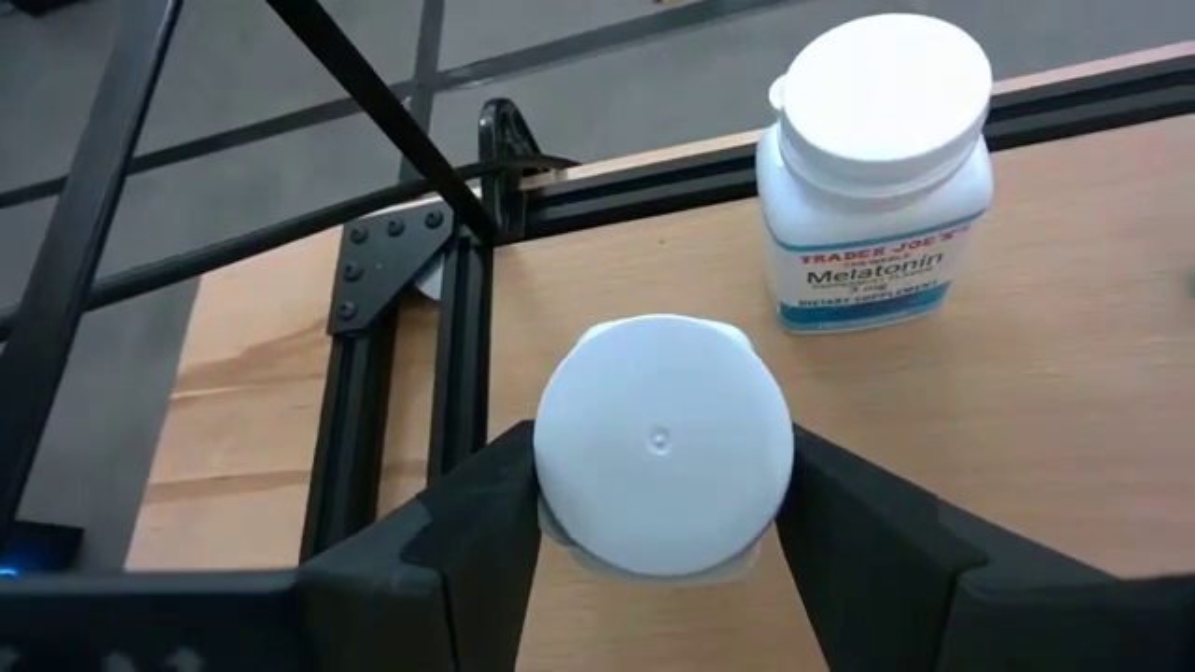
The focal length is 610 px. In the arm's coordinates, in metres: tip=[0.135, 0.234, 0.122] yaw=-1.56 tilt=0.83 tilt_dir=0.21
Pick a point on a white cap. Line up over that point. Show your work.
White cap: pixel (665, 439)
Where the gripper would land: (658, 446)
Error right in the image ≈ 0.004 m
Error up in the image ≈ -0.005 m
Image right, in the arm's axes = (cos(yaw), sin(yaw)) = (cos(-1.56), sin(-1.56)) = (0.011, -1.000)
Image up, in the arm's axes = (-sin(yaw), cos(yaw)) = (1.000, 0.011)
Move = error right · image right + error up · image up = 0.004 · (0.011, -1.000) + (-0.005) · (1.000, 0.011) = (-0.005, -0.004) m
Goal = tip + move = (0.135, 0.234) + (-0.005, -0.004) = (0.130, 0.230) m
Length of the move = √((-0.005)² + (-0.004)²) = 0.006 m
Lined up before moving (within 0.02 m)? 0.006 < 0.02, so yes
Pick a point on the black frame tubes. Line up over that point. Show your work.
Black frame tubes: pixel (404, 129)
Where the gripper would land: (658, 446)
Error right in the image ≈ -0.073 m
Error up in the image ≈ 0.105 m
Image right, in the arm's axes = (cos(yaw), sin(yaw)) = (cos(-1.56), sin(-1.56)) = (0.011, -1.000)
Image up, in the arm's axes = (-sin(yaw), cos(yaw)) = (1.000, 0.011)
Move = error right · image right + error up · image up = -0.073 · (0.011, -1.000) + 0.105 · (1.000, 0.011) = (0.104, 0.074) m
Goal = tip + move = (0.135, 0.234) + (0.104, 0.074) = (0.239, 0.308) m
Length of the move = √(0.104² + 0.074²) = 0.128 m
Lined up before moving (within 0.02 m)? 0.128 ≥ 0.02, so no
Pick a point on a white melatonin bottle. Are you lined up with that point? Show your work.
White melatonin bottle: pixel (874, 178)
Where the gripper would land: (658, 446)
Error right in the image ≈ 0.046 m
Error up in the image ≈ 0.050 m
Image right, in the arm's axes = (cos(yaw), sin(yaw)) = (cos(-1.56), sin(-1.56)) = (0.011, -1.000)
Image up, in the arm's axes = (-sin(yaw), cos(yaw)) = (1.000, 0.011)
Move = error right · image right + error up · image up = 0.046 · (0.011, -1.000) + 0.050 · (1.000, 0.011) = (0.051, -0.045) m
Goal = tip + move = (0.135, 0.234) + (0.051, -0.045) = (0.186, 0.189) m
Length of the move = √(0.051² + (-0.045)²) = 0.068 m
Lined up (within 0.02 m)? 0.068 ≥ 0.02, so no
